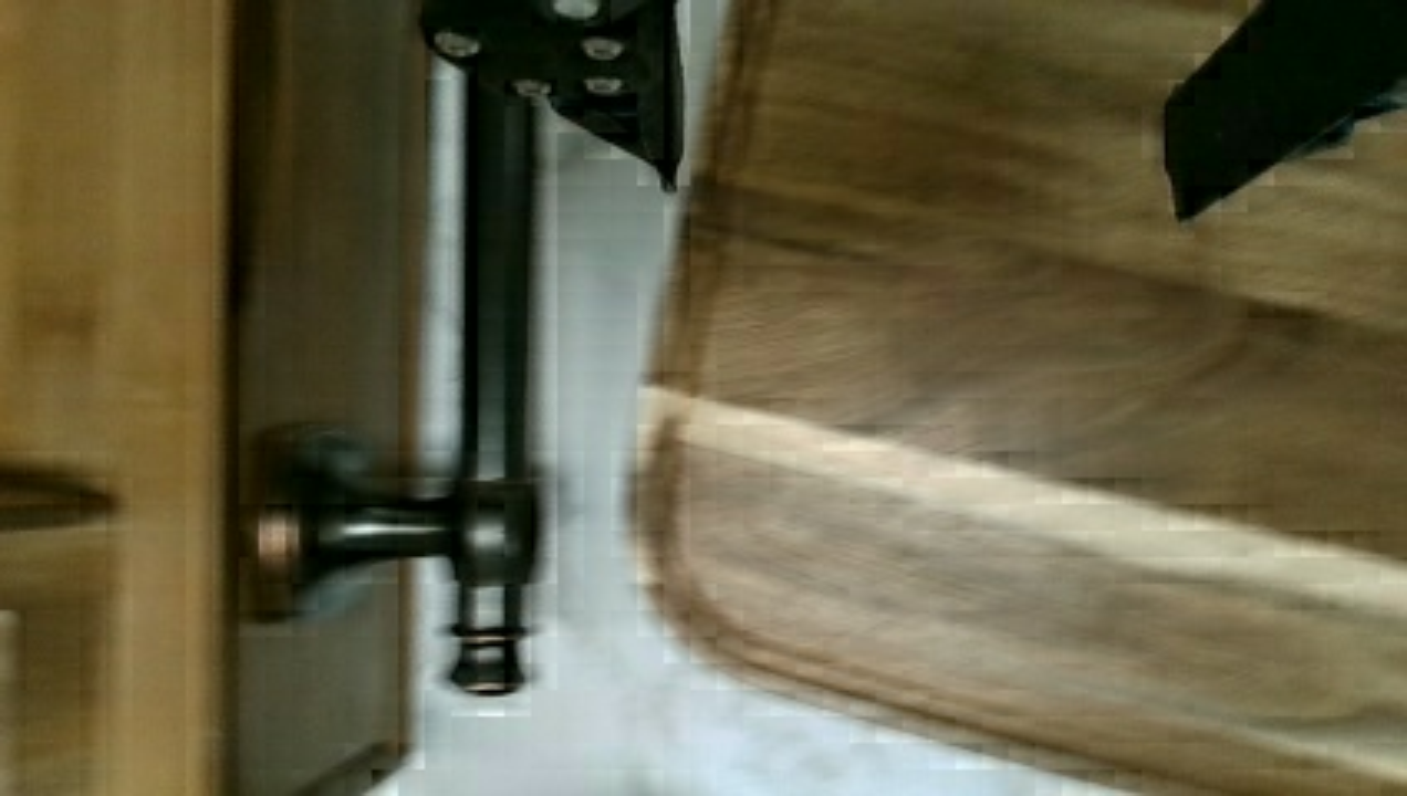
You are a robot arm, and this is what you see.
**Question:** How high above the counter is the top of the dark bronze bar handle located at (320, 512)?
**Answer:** ~10.2 cm

